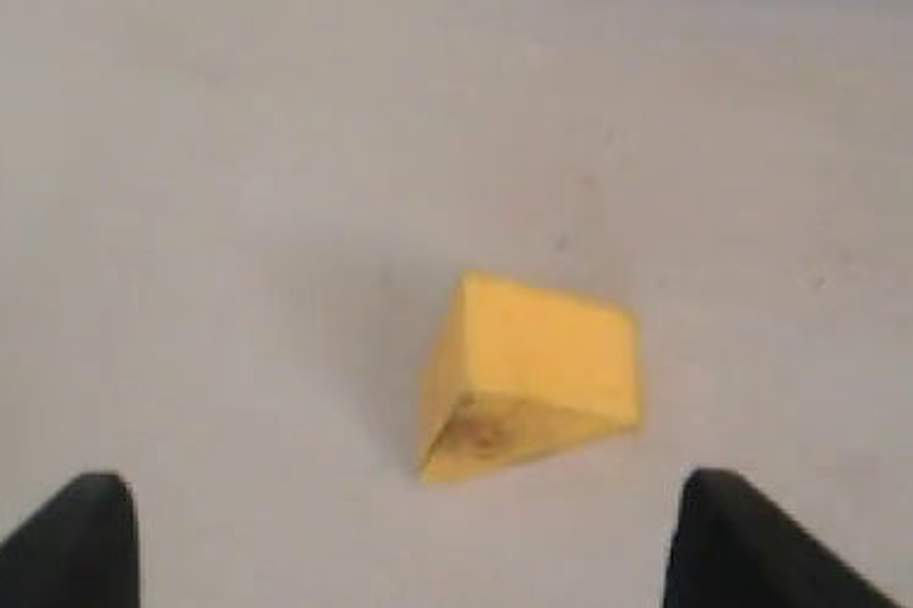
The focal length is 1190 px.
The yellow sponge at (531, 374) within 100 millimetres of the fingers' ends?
No
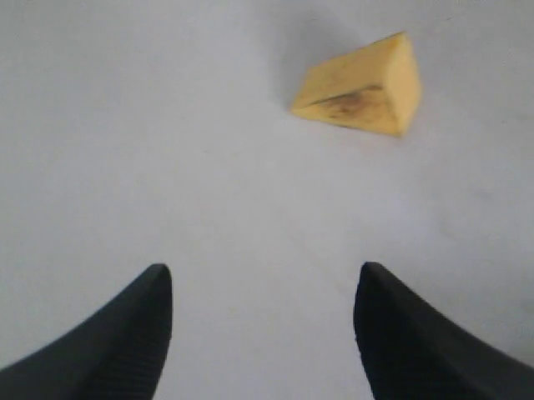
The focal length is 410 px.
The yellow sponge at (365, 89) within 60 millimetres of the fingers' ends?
No
